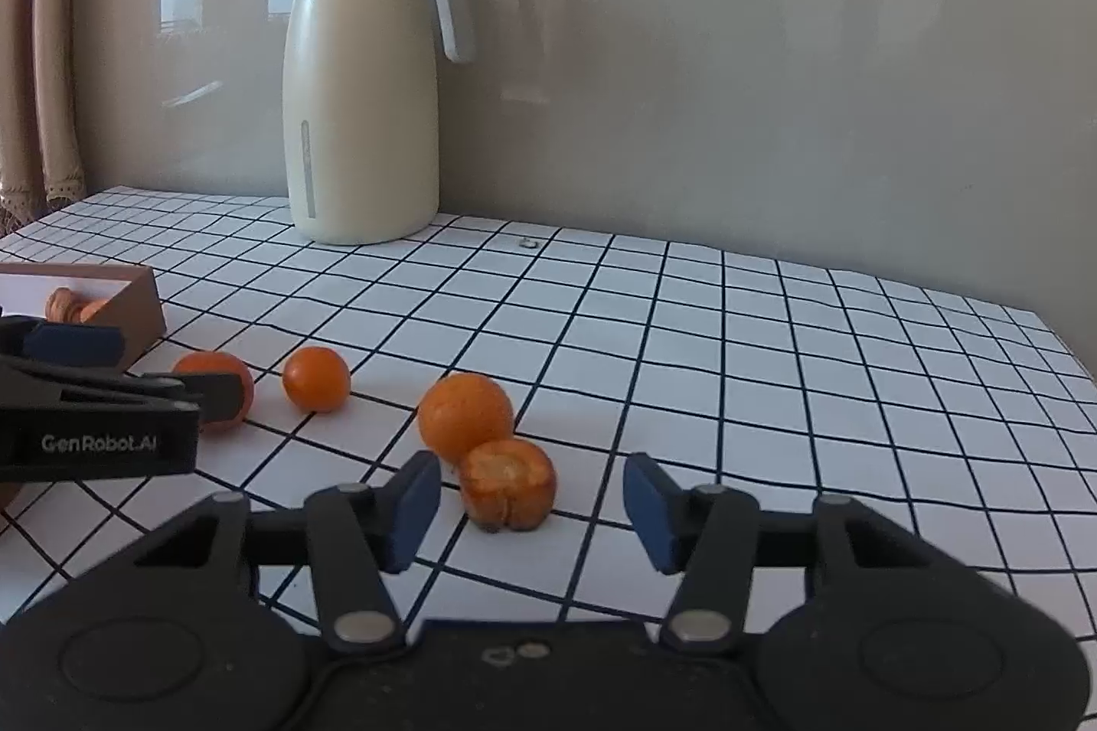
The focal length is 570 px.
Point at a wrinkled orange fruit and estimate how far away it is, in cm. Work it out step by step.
Location: (465, 411)
Endpoints: (421, 436), (504, 392)
Size in the image = sqrt((504 - 421)^2 + (436 - 392)^2) = 94 px
Actual size: about 3.9 cm
Depth = focal length * actual size / size in the image = 570 * 3.9 / 94 = 23.6 cm
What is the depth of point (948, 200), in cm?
39.8
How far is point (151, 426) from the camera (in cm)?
12.8
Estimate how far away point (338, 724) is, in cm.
4.2
